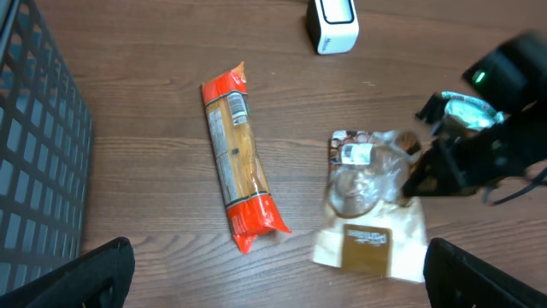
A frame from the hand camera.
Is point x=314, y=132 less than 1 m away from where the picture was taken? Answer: yes
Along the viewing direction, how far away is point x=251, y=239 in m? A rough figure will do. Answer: 0.41
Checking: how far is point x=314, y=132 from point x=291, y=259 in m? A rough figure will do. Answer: 0.23
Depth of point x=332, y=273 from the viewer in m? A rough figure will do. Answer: 0.43
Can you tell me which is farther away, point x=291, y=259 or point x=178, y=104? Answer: point x=178, y=104
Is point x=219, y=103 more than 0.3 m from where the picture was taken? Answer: yes
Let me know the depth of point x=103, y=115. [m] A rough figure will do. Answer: 0.46
